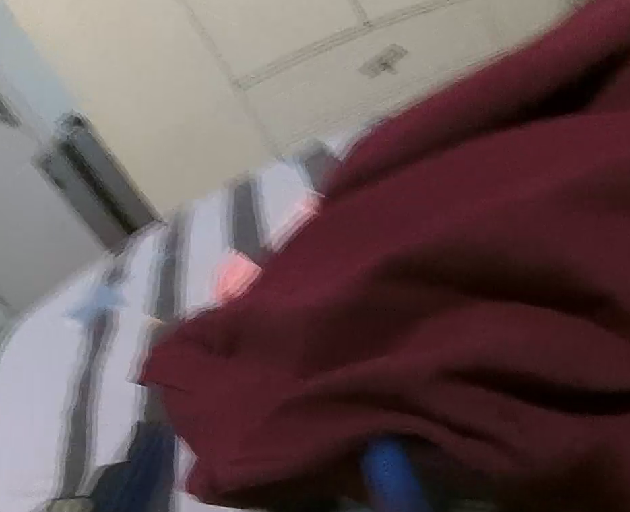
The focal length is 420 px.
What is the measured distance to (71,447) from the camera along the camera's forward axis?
0.27 m

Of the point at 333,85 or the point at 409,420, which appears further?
the point at 333,85

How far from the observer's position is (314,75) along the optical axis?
3.642ft

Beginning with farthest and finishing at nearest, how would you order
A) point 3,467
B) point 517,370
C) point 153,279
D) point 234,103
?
point 234,103 → point 153,279 → point 3,467 → point 517,370

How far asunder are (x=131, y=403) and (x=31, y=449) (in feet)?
0.41

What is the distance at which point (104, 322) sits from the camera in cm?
41.2

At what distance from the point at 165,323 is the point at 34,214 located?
177.1 cm

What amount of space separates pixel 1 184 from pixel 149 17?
1.23 metres

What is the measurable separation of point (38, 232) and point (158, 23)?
1.30m

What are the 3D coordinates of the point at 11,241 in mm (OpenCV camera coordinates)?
(-1491, -134, 1682)

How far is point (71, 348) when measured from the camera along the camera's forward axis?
1.299 ft

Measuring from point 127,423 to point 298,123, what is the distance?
104.4 centimetres

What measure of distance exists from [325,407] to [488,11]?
4.639 ft

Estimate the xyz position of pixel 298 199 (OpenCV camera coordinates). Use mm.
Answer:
(-18, -64, 466)

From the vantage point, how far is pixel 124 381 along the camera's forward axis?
31.8cm

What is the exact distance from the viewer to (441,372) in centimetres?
10.5

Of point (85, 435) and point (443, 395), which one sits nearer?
point (443, 395)

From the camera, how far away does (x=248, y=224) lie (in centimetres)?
46.3

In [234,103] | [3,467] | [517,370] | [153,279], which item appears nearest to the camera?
[517,370]

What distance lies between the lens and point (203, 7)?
931 millimetres

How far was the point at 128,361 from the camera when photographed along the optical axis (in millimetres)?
339

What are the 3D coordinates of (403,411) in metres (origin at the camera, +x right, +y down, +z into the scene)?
(0.025, 0.042, 0.108)

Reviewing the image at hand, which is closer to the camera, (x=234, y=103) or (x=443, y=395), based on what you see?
(x=443, y=395)
